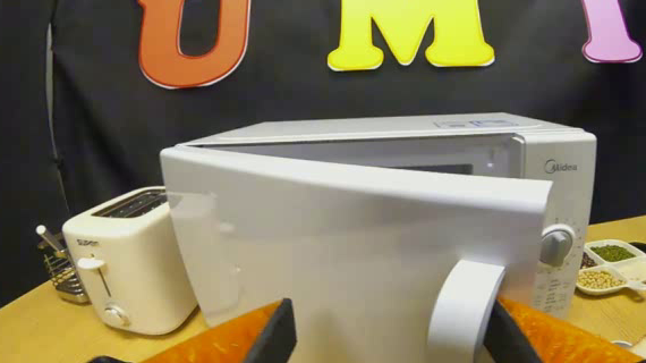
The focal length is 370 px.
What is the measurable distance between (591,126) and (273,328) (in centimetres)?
78.7

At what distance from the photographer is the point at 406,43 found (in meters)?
0.66

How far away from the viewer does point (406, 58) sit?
26.45 inches

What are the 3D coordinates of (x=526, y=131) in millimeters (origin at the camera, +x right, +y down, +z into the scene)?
(175, -48, 276)

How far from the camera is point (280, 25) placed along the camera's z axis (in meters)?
0.68

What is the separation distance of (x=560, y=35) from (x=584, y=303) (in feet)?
2.02

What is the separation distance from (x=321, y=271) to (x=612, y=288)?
38.6 cm

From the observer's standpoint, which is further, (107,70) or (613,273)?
(107,70)

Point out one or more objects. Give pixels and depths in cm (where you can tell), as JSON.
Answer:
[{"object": "curved white handle", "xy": [458, 349], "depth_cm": 11.7}, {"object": "cream toaster", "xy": [129, 270], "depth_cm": 34.4}, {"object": "white microwave oven", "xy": [401, 134]}, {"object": "round knob", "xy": [557, 244], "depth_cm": 26.9}]

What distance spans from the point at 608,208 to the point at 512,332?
0.78 metres

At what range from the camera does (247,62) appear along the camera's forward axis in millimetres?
695

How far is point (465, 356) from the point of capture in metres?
0.12

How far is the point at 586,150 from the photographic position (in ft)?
0.80

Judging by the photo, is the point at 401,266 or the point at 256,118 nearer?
the point at 401,266

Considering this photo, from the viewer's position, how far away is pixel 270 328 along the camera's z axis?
122 mm

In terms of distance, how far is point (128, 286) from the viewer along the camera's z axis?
13.64 inches

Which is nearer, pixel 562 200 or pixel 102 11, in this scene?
pixel 562 200

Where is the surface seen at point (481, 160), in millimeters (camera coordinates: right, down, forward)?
(136, -19, 290)
